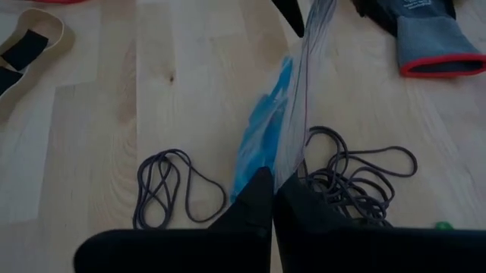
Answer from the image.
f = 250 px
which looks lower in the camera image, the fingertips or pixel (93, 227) Pixel (93, 227)
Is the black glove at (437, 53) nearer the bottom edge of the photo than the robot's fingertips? No
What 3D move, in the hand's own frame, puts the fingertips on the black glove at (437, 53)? 0.185 meters to the right / 0.049 meters up / 0.167 meters forward
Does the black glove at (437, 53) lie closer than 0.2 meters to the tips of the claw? No
